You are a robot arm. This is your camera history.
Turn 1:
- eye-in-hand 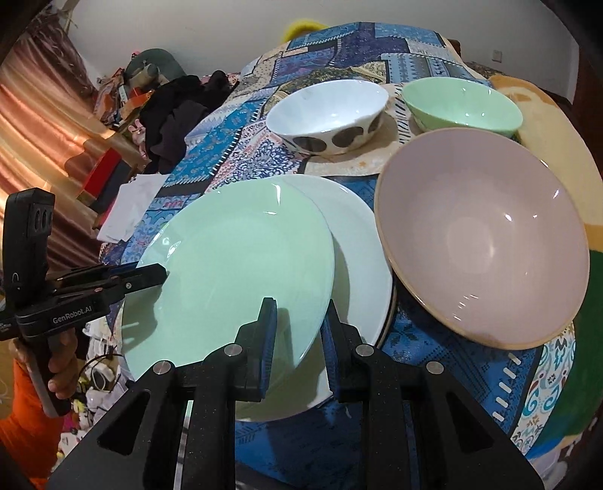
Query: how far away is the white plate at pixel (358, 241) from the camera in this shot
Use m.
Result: roughly 0.141 m
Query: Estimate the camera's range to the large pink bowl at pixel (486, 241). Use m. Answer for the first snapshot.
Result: roughly 0.125 m
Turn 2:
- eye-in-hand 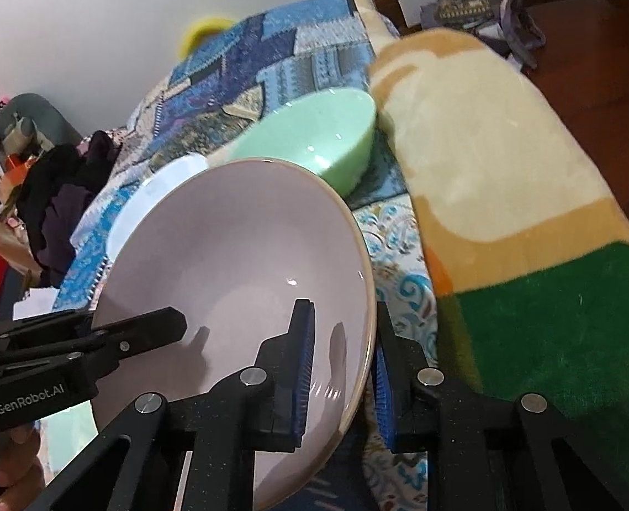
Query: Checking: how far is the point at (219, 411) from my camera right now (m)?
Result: roughly 0.069 m
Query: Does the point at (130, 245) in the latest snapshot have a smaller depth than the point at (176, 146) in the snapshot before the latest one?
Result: yes
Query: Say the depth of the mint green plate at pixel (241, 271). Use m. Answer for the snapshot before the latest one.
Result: roughly 0.154 m
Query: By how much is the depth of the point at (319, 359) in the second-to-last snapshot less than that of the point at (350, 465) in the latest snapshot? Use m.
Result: 0.026 m
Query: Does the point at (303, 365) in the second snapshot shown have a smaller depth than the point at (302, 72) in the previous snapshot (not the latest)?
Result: yes
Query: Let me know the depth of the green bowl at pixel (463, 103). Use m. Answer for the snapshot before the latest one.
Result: roughly 0.188 m
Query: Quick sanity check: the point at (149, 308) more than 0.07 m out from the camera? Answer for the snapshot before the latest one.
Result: yes
